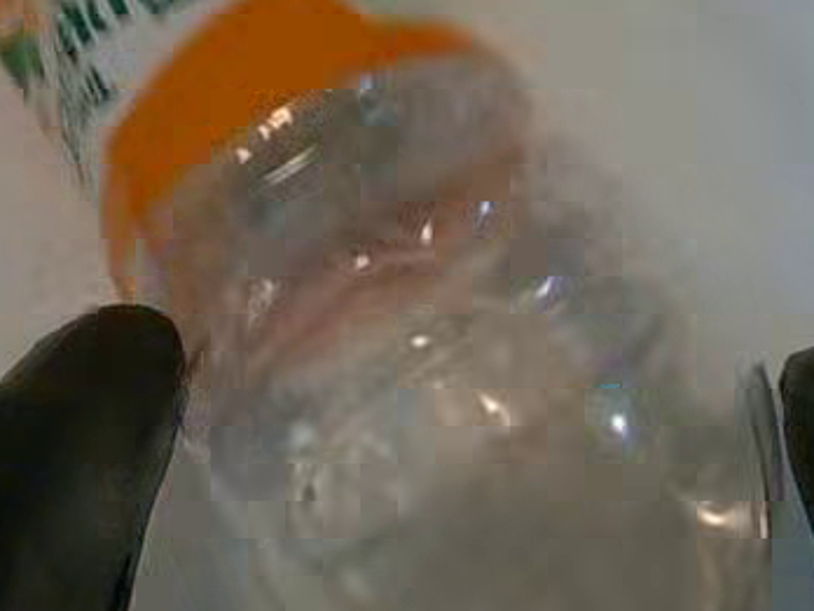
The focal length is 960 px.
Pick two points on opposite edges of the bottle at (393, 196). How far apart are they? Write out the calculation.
Actual size ~ 5.1 cm
Edges: (191, 348), (528, 95)
Size in pixels = sqrt((528 - 191)**2 + (348 - 95)**2) = 421 px
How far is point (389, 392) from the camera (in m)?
0.10
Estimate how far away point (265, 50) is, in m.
0.11
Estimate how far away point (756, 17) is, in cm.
15.3
